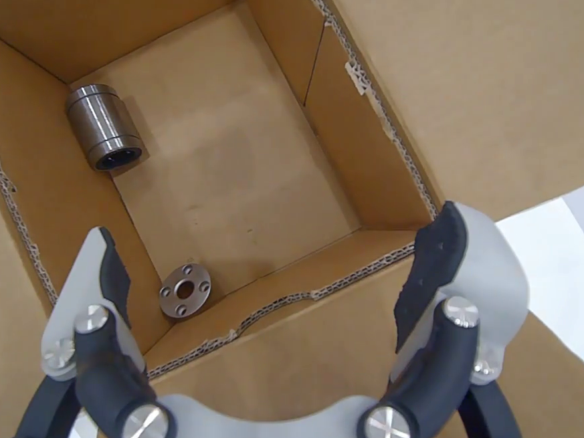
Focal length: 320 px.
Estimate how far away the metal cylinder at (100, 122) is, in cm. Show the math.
Real span ≈ 8.2 cm
Edge pixels: (83, 86), (122, 166)
Span in pixels = √((122 - 83)² + (166 - 86)²) = 89 px
Depth = focal length × real span / span in pixels = 320 × 8.2 / 89 = 29.5 cm
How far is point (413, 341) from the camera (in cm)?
7.9
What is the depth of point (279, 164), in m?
0.34
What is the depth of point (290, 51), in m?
0.29
